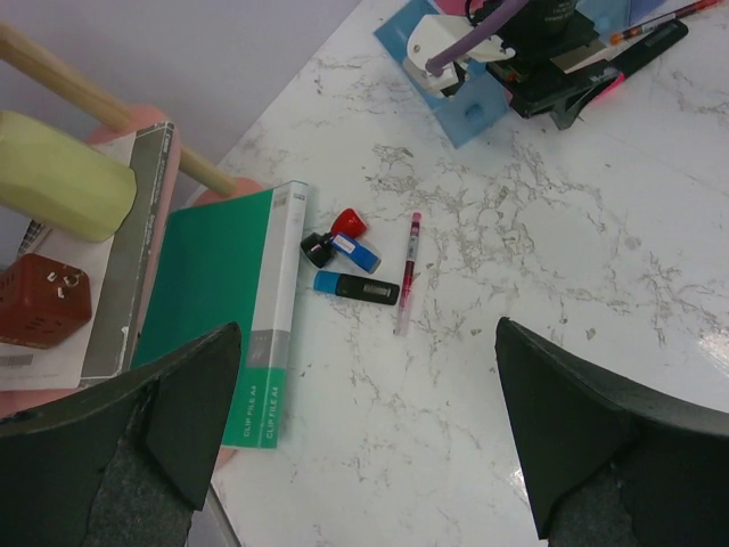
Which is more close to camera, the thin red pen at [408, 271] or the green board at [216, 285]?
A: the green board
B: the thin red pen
B: the thin red pen
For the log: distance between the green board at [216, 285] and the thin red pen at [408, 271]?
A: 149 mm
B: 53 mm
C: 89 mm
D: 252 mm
D: 252 mm
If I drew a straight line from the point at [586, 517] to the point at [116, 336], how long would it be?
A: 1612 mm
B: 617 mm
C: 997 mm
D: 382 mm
D: 382 mm
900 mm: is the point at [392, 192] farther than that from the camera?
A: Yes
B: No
B: No
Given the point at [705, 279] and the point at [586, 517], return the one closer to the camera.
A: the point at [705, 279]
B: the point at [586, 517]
B: the point at [586, 517]
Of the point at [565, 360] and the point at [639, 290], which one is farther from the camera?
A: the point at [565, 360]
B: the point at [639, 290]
B: the point at [639, 290]
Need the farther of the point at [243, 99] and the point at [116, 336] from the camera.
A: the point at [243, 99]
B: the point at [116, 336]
A: the point at [243, 99]
